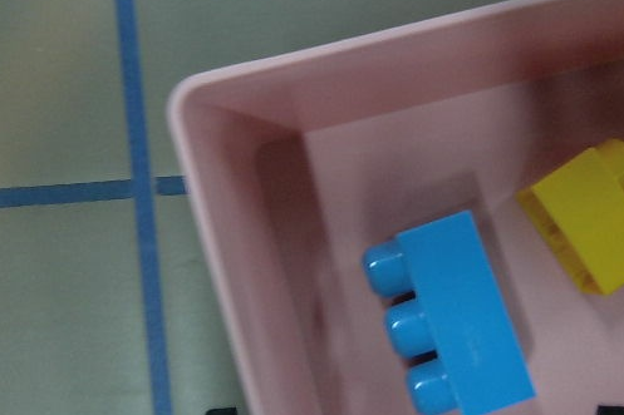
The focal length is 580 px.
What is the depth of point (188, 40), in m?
0.311
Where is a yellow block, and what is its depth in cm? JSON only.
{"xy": [599, 218], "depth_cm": 28.0}
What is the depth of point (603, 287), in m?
0.278
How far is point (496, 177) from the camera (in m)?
0.313
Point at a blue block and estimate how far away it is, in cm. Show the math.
Position in the image: (461, 332)
Opposite edges: (390, 343), (504, 302)
Size in the image = √((504 − 390)² + (343 − 302)²) = 121 px
Physical size ≈ 5.8 cm
Depth = focal length × physical size / size in the image = 580 × 5.8 / 121 = 27.8 cm
